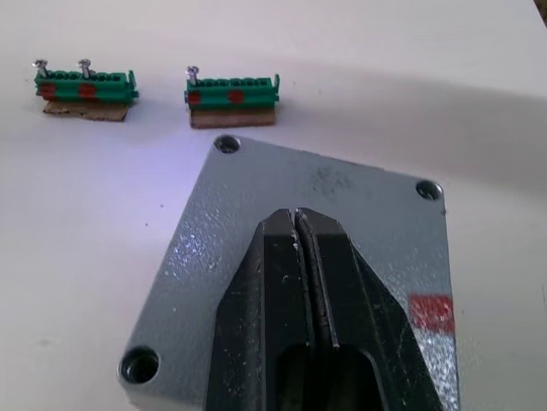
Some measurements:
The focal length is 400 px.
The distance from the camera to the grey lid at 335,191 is 11.2cm.
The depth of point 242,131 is 20.2cm.
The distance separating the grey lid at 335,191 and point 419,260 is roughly 2.8cm.
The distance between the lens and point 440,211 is 11.8cm.
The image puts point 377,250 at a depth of 10.7cm.
